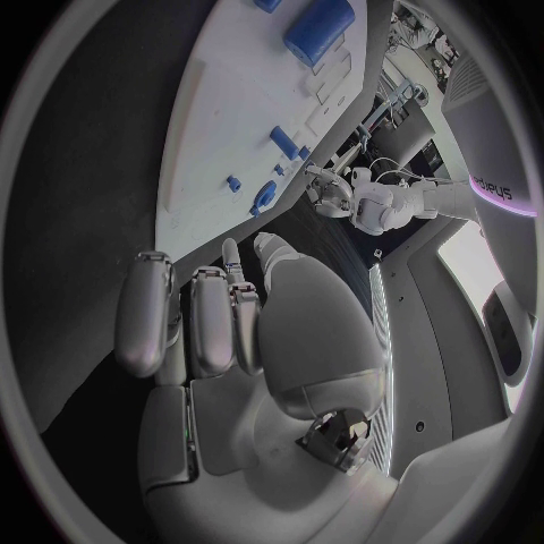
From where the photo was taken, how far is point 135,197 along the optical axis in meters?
0.10

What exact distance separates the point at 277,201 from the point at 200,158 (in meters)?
0.43

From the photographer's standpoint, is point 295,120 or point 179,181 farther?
point 295,120

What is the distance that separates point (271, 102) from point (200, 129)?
78 millimetres

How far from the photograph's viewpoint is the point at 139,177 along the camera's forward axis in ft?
0.29

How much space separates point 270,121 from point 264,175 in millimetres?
127

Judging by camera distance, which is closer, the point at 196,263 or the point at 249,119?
the point at 249,119

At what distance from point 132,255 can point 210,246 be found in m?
0.19

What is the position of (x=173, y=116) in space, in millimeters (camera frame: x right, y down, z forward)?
(-64, -85, 71)

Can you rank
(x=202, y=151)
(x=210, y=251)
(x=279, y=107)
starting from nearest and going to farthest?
(x=202, y=151)
(x=279, y=107)
(x=210, y=251)

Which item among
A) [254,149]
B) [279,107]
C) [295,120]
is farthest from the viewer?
[295,120]

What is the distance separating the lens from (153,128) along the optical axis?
71 mm

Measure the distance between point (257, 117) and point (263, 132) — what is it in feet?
0.08

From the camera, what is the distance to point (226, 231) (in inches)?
13.10

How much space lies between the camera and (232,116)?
0.10 metres

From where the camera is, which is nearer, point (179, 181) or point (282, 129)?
point (179, 181)

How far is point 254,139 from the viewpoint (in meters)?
0.14

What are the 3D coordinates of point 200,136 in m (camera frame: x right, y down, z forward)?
(-0.049, -0.079, 0.089)

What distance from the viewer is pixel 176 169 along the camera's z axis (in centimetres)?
9.3

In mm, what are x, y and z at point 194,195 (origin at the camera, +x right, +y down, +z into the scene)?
(-72, -60, 133)

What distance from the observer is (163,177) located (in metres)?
0.10

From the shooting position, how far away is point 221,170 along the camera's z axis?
0.14 meters

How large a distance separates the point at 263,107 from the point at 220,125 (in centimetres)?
4.9
